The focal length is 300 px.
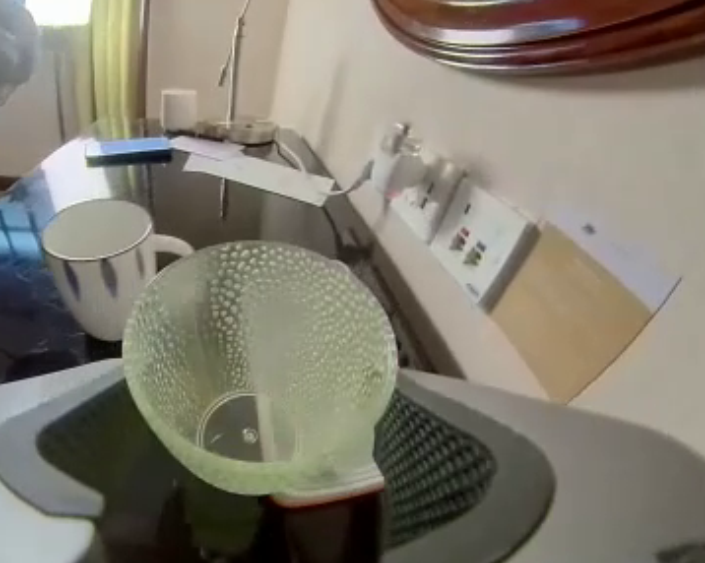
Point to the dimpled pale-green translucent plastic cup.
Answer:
[258,365]

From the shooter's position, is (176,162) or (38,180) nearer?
(38,180)

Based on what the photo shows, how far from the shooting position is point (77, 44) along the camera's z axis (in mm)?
644

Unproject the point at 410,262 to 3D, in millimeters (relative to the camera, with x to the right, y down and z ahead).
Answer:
(71, -22, 374)

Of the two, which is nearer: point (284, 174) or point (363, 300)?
point (363, 300)

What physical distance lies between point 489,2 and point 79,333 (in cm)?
46.2

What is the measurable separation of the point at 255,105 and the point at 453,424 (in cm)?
142.2

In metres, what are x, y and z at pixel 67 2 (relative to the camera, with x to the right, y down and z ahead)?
(-1.064, -1.084, 0.473)

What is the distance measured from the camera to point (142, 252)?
15.7 cm

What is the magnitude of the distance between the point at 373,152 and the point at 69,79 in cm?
148.3

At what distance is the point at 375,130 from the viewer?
0.435 metres

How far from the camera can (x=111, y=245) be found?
17.3 cm

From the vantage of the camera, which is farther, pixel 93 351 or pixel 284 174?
pixel 284 174

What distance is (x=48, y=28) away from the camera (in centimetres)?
49.6

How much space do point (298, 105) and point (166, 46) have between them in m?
0.718

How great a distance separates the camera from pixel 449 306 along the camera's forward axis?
0.318 m

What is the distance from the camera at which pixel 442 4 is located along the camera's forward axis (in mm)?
247

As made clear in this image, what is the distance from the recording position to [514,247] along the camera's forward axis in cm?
24.5
